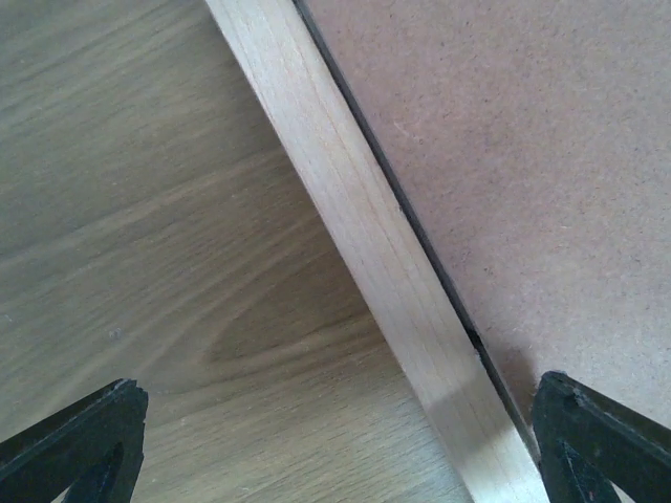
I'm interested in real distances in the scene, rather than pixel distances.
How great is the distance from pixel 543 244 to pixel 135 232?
112mm

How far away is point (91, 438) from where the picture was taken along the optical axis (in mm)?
75

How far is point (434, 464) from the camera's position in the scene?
0.414 feet

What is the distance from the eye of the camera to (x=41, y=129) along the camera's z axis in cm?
12.0

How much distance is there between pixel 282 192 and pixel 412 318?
53mm

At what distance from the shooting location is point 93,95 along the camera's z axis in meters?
0.12

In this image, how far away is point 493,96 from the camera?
0.10m

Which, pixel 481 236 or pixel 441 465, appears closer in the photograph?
pixel 481 236

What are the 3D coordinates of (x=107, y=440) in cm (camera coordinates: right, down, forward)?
(-4.4, 3.6, 8.0)

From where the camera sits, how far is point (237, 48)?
0.10 metres

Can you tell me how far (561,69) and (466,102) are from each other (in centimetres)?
2.5

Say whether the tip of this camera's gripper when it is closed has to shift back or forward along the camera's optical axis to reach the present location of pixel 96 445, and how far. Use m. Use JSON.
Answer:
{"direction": "back", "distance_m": 0.019}

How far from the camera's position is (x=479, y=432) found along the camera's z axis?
99 millimetres

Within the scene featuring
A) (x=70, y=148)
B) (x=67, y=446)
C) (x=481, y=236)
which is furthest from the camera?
(x=70, y=148)

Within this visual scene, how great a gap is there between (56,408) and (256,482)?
0.213 ft

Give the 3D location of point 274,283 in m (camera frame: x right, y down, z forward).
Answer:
(-0.018, 0.008, 0.123)

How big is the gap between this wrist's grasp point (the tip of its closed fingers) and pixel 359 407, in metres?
0.03

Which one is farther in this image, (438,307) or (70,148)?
(70,148)

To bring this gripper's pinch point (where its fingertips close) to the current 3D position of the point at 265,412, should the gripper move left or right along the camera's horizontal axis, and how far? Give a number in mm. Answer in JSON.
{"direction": "left", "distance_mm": 21}

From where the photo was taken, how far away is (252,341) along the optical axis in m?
0.12

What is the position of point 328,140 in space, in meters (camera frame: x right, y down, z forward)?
(-0.001, -0.027, 0.098)

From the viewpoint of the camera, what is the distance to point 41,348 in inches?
4.82

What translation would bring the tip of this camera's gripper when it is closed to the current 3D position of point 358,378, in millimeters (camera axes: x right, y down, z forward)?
(7, 3, 29)

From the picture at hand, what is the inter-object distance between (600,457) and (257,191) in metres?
0.10

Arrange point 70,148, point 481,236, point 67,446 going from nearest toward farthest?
point 67,446, point 481,236, point 70,148
